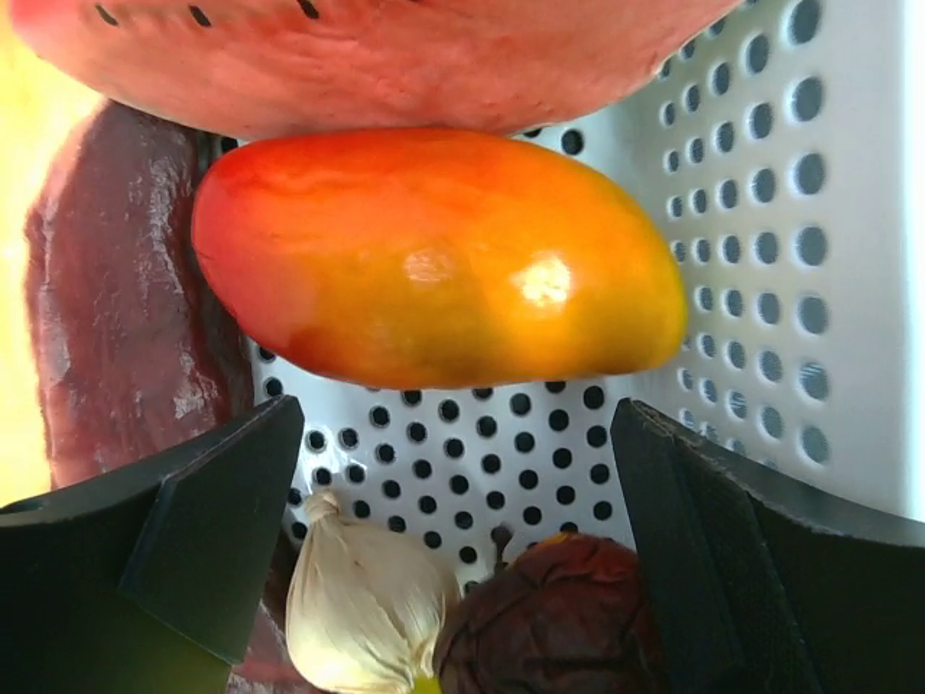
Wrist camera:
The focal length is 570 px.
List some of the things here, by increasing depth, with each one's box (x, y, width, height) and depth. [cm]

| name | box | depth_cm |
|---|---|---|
| orange mango | [192, 127, 495, 262] | 11.2 |
| yellow object | [0, 0, 106, 506] | 13.4 |
| white garlic bulb | [286, 489, 175, 205] | 14.6 |
| brown sausage | [25, 104, 228, 383] | 15.0 |

